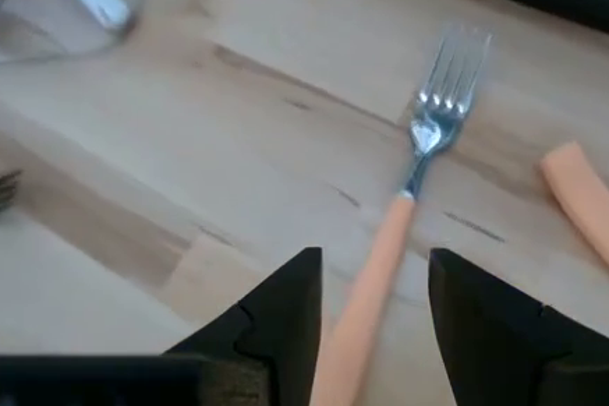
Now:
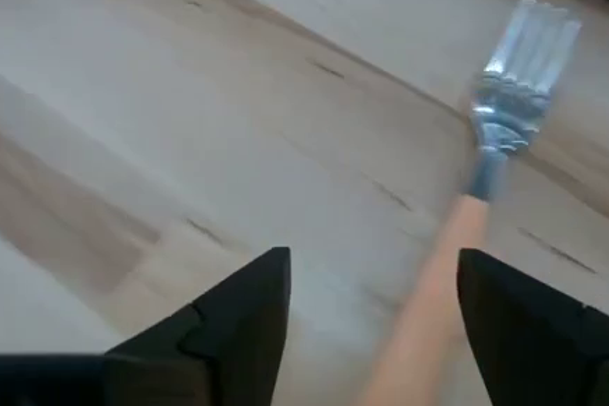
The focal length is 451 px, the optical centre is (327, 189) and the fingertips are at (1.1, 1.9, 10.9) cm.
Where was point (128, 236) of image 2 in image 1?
[170, 246]
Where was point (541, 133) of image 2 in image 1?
[463, 134]
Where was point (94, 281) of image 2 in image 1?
[149, 278]
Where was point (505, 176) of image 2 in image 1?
[433, 171]
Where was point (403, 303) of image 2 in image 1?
[355, 276]
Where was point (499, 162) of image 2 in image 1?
[429, 162]
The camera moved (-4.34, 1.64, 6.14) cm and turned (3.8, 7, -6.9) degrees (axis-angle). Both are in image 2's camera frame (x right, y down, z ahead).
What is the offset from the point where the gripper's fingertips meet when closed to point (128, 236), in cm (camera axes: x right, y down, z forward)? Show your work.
Match in image 1: (170, 246)
Lens distortion: small
With the camera's turn undone = (170, 246) rotated by (-3.8, -7, 6.9) degrees = (95, 256)
Parallax in x = 95 − 128 = -33 px
Pixels from centre = 95 − 327 = -232 px
Depth = (focal length × move right − pixels from centre × move ahead) / parallax = (451 × (-4.34) − (-232) × 6.14) / (-33) = (-1957.34 − (-1424.48)) / (-33) = -532.86 / (-33) = 16.1 cm
Right of the camera = (x − centre x) × depth / focal length = (128 − 327) × 16.1 / 451 = -7.1 cm
Down from the camera = (y − centre y) × depth / focal length = (236 − 189) × 16.1 / 451 = 1.7 cm
From the fingertips = (right, down, depth) − fingertips = (-7.1, 1.7, 16.1) − (1.1, 1.9, 10.9) = (-8.2, -0.2, 5.2) cm
Between the fingers? no
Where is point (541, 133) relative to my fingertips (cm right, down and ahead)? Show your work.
Match in image 1: (463, 134)
Lens distortion: small
With the camera's turn undone = (463, 134) rotated by (-3.8, -7, 6.9) degrees = (408, 178)
Parallax in x = 408 − 541 = -133 px
Pixels from centre = 408 − 327 = 81 px
Depth = (focal length × move right − pixels from centre × move ahead) / parallax = (451 × (-4.34) − 81 × 6.14) / (-133) = (-1957.34 − 497.34) / (-133) = -2454.68 / (-133) = 18.5 cm
Right of the camera = (x − centre x) × depth / focal length = (541 − 327) × 18.5 / 451 = 8.8 cm
Down from the camera = (y − centre y) × depth / focal length = (133 − 189) × 18.5 / 451 = -2.3 cm
From the fingertips = (right, down, depth) − fingertips = (8.8, -2.3, 18.5) − (1.1, 1.9, 10.9) = (7.7, -4.2, 7.6) cm
Between the fingers? no
